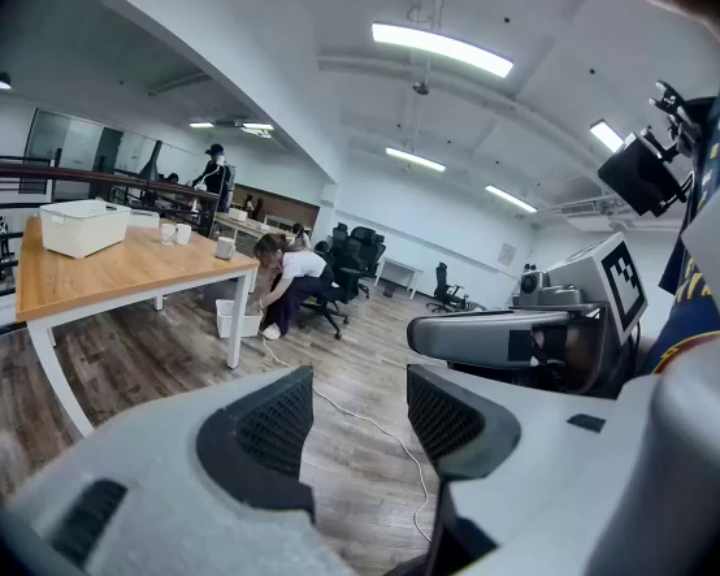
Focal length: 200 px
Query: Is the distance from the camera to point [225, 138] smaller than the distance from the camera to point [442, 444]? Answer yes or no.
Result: no
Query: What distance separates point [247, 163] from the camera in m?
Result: 4.80 m
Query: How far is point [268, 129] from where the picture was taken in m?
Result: 3.63 m
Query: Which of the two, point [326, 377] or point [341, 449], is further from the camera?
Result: point [326, 377]
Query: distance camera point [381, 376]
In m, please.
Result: 1.65 m
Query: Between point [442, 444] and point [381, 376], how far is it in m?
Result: 1.74 m
